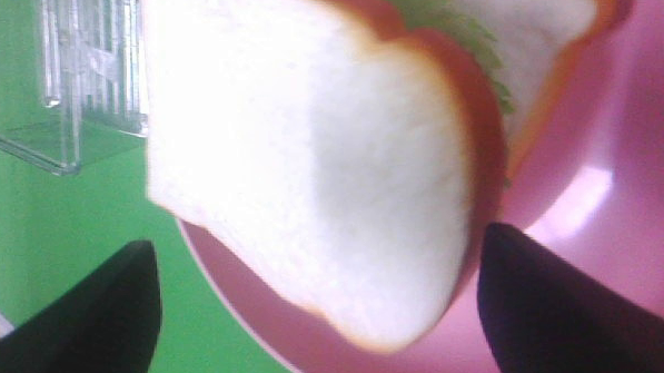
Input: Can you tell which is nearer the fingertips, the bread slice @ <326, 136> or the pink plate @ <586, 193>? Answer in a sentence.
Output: Checking the bread slice @ <326, 136> against the pink plate, the one nearer my gripper is the bread slice.
